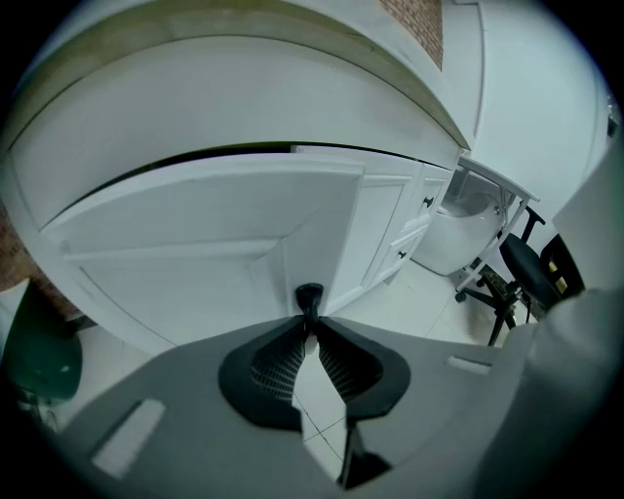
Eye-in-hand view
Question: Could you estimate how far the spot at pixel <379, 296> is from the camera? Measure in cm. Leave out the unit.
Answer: 72.7

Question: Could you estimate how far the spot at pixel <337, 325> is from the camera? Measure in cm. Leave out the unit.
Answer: 9.0

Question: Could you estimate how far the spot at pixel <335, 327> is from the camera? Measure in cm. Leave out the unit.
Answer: 8.5

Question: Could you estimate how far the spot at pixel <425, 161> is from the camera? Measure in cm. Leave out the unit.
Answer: 24.6

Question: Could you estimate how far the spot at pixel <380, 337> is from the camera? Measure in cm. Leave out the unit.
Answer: 7.0

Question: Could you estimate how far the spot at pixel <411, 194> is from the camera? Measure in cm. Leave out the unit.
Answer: 29.2

